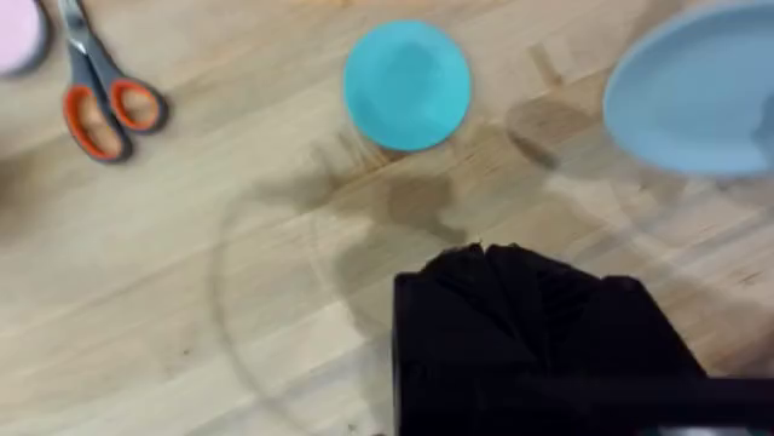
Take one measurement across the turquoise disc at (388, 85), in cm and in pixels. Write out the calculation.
Physical size ≈ 11.5 cm
Endpoints: (344, 85), (471, 85)
Size in the image = 471 - 344 = 127 px
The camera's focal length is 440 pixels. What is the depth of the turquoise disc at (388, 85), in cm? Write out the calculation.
Distance from the camera = focal length * physical size / size in the image = 440 * 11.5 / 127 = 39.8 cm
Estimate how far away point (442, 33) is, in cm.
39.7
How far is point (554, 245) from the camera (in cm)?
41.5
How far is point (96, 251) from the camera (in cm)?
38.3
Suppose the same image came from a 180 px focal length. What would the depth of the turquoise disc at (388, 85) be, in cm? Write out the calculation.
Distance from the camera = focal length * physical size / size in the image = 180 * 11.5 / 127 = 16.3 cm
